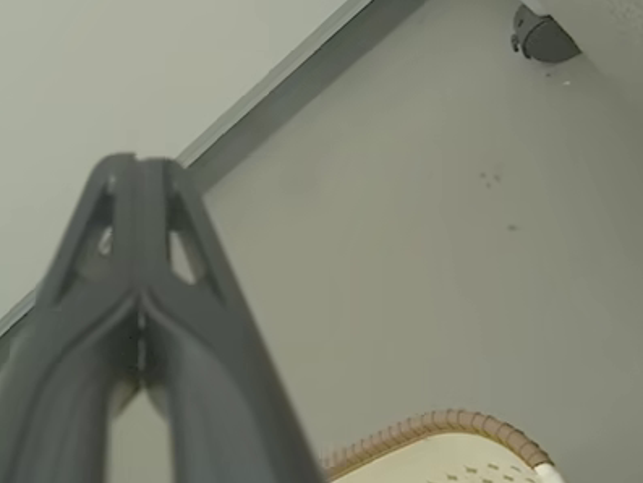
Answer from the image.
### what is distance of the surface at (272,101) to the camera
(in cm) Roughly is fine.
Its depth is about 99 centimeters.

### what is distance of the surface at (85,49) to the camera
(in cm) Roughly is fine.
Its depth is about 80 centimeters.

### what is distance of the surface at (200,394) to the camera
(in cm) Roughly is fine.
Its depth is about 7 centimeters.

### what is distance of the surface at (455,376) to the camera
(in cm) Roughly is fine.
Its depth is about 66 centimeters.

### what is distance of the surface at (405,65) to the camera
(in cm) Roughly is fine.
Its depth is about 85 centimeters.

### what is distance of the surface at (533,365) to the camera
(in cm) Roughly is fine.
Its depth is about 63 centimeters.

